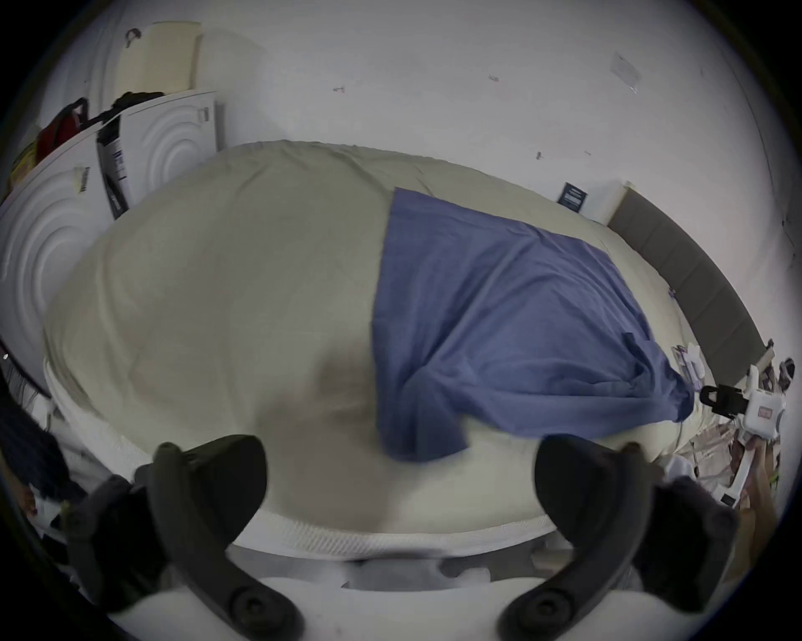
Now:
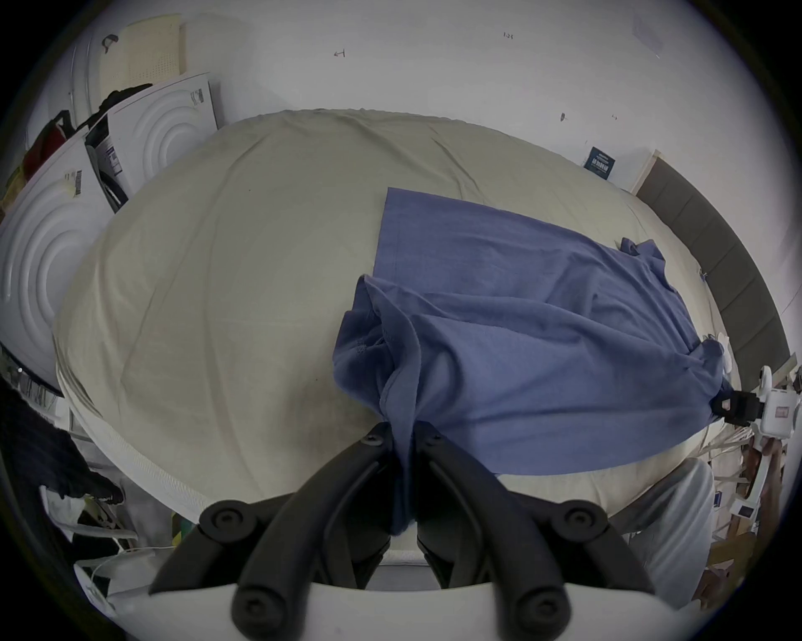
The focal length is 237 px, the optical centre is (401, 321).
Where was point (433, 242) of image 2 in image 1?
[417, 272]
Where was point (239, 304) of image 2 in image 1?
[251, 314]
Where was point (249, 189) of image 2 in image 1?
[255, 214]
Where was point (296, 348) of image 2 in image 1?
[303, 352]
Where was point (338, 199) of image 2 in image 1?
[336, 232]
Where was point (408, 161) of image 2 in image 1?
[396, 200]
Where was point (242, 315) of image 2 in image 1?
[255, 323]
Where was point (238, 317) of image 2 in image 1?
[251, 325]
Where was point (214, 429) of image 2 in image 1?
[225, 419]
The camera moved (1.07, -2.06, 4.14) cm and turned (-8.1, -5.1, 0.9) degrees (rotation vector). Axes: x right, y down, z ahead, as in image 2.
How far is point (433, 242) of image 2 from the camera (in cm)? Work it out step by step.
Same point in image 1: (417, 272)
Lens distortion: small
With the camera's turn undone = (417, 272) rotated by (8.1, 5.1, -0.9) degrees = (438, 235)
Parallax in y = 235 - 242 = -7 px, too small to triangulate
Depth by eye ≈ 23.4 cm
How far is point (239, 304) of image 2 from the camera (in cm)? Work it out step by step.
Same point in image 1: (251, 314)
Lens distortion: too large to triangulate
Depth by eye ≈ 18.2 cm
